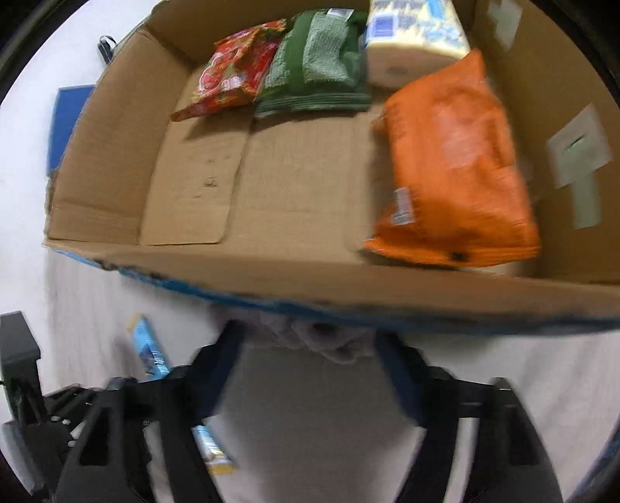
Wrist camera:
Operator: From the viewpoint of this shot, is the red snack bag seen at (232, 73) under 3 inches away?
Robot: no
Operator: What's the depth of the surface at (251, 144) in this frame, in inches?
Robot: About 6.2 inches.
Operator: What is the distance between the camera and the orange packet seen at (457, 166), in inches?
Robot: The camera is 2.6 inches from the orange packet seen at (457, 166).
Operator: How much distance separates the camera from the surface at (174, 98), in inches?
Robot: The camera is 7.6 inches from the surface at (174, 98).
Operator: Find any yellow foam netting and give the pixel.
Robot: I can't tell, because I don't see any yellow foam netting.
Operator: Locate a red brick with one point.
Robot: I'd need a view that shows the red brick, and this one doesn't.
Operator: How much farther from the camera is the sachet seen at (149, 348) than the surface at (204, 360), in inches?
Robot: It's 3.7 inches farther away.
